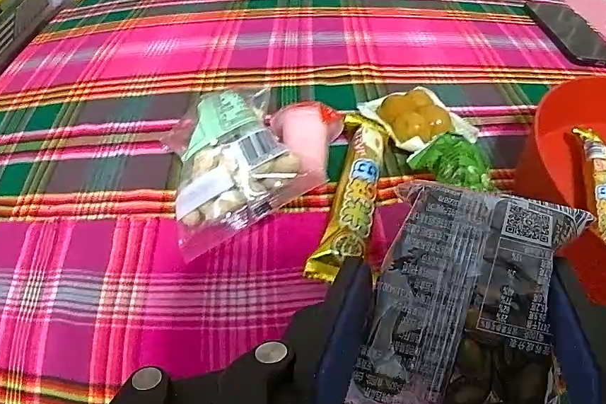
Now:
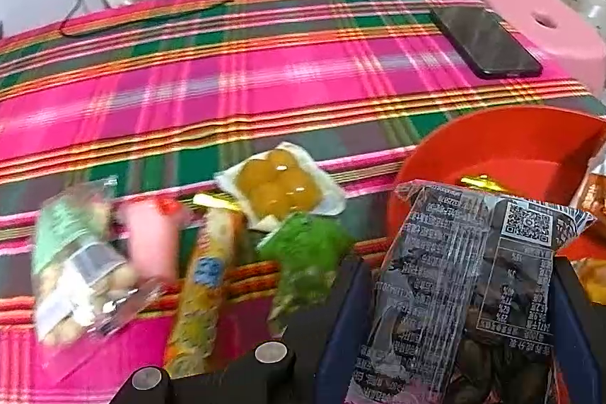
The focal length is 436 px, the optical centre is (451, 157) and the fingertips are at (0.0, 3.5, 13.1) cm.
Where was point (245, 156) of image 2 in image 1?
[381, 94]
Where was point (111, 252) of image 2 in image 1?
[277, 140]
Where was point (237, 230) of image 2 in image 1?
[385, 146]
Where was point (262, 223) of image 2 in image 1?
[407, 143]
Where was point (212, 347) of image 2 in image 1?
[369, 231]
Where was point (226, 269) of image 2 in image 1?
[378, 174]
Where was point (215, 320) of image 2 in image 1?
[372, 210]
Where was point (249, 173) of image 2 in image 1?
[391, 105]
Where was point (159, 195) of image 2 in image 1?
[320, 105]
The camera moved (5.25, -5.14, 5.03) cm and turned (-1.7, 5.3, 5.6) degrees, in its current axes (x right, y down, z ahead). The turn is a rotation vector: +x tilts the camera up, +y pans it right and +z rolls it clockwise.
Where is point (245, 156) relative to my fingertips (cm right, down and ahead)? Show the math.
In image 1: (381, 94)
Lens distortion: too large to triangulate
Depth ~ 28.7 cm
Right of the camera ~ -14.8 cm
Down from the camera ~ -0.1 cm
Offset = (right, down, depth) - fingertips = (-14.8, -0.1, 28.7) - (0.0, 3.5, 13.1) = (-14.8, -3.6, 15.6) cm
Between the fingers? no
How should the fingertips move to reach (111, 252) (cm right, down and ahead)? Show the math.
In image 1: (277, 140)
Lens distortion: too large to triangulate
Depth ~ 16.1 cm
Right of the camera ~ -16.6 cm
Down from the camera ~ 4.6 cm
Offset = (right, down, depth) - fingertips = (-16.6, 4.6, 16.1) - (0.0, 3.5, 13.1) = (-16.6, 1.1, 3.0) cm
Between the fingers? no
